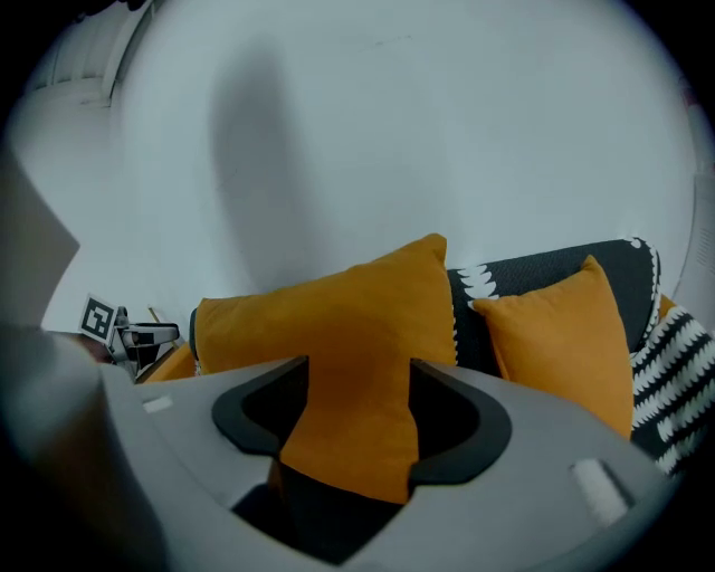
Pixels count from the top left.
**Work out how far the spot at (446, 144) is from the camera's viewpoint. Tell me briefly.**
The spot at (446, 144) sits about 170mm away.

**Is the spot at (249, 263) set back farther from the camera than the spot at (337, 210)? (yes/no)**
yes

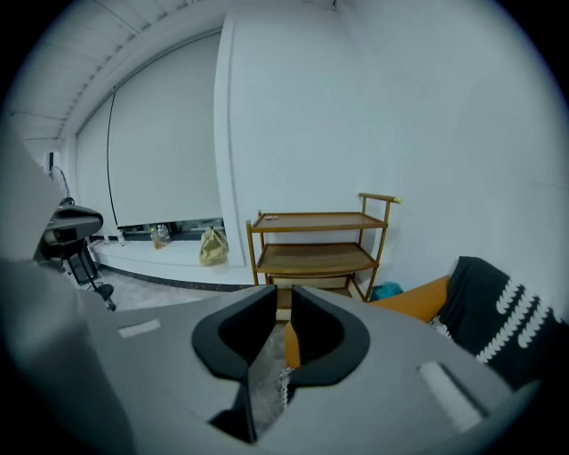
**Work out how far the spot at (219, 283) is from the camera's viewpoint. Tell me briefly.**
The spot at (219, 283) sits about 1016mm away.

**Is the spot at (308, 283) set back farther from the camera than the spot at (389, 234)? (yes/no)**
yes

